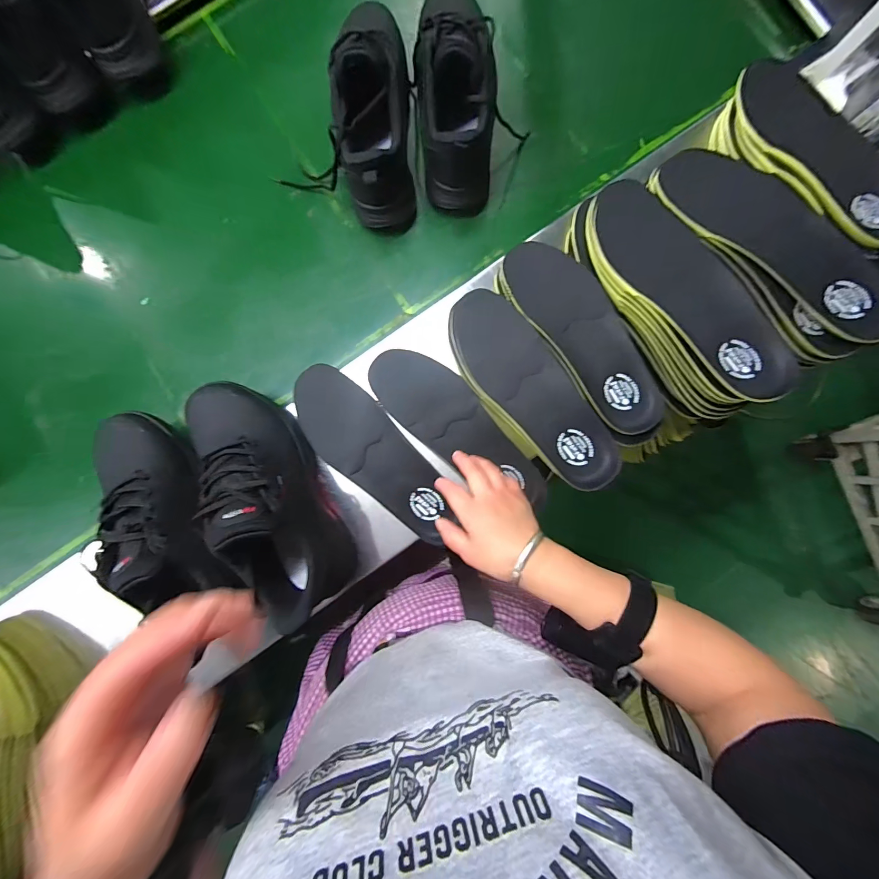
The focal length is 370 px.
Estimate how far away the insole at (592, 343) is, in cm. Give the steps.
Edges: (515, 247), (659, 427)
Physical span ≈ 27.1 cm
Apparent span = √((659 − 515)² + (427 − 247)²) = 231 px
Distance = focal length × physical span ÷ apparent span = 370 × 27.1 ÷ 231 = 43.4 cm
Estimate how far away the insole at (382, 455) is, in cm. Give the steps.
Edges: (294, 396), (443, 546)
Physical span ≈ 26.3 cm
Apparent span = √((443 − 294)² + (546 − 396)²) = 211 px
Distance = focal length × physical span ÷ apparent span = 370 × 26.3 ÷ 211 = 46.1 cm
